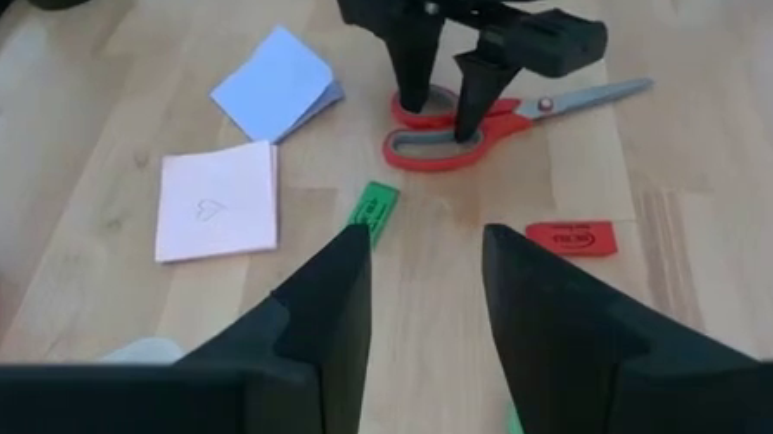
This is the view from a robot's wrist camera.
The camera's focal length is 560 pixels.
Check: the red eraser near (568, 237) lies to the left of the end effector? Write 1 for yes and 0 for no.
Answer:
0
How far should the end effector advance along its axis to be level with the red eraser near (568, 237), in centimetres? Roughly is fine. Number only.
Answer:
20
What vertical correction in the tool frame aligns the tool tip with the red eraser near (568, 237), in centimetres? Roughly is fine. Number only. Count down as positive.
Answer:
10
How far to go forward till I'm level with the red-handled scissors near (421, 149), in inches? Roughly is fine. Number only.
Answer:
10
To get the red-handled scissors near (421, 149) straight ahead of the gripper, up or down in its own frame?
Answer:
down
